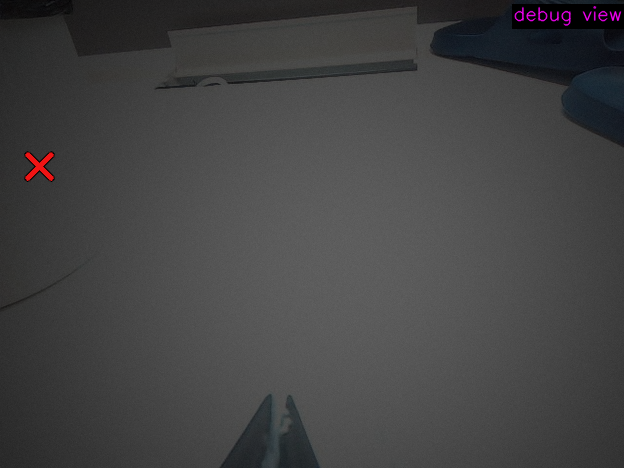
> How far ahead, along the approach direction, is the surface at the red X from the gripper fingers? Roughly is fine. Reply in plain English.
About 8 inches, forward only.
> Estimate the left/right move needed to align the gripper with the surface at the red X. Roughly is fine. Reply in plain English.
Should be 7 inches to the left.
